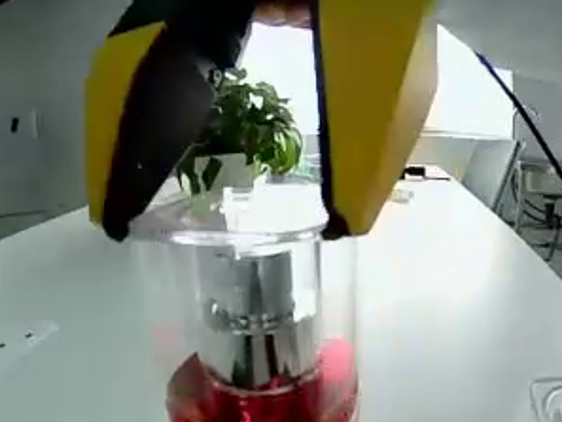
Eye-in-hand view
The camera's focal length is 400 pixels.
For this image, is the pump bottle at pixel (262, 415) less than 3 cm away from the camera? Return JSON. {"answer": false}
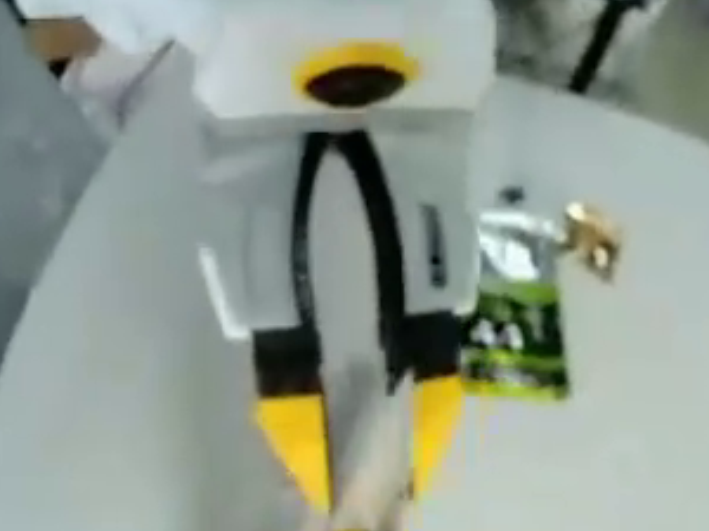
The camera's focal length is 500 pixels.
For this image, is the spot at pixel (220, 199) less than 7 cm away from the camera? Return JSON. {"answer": false}
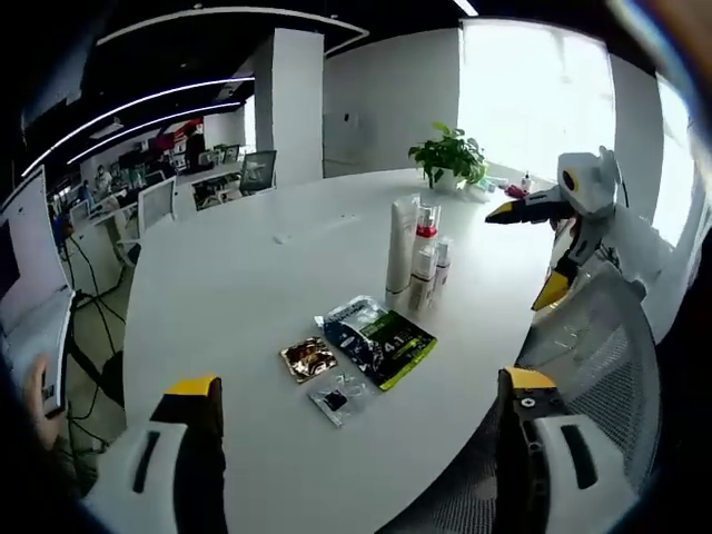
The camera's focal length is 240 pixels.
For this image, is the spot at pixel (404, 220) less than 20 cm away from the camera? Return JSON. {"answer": false}
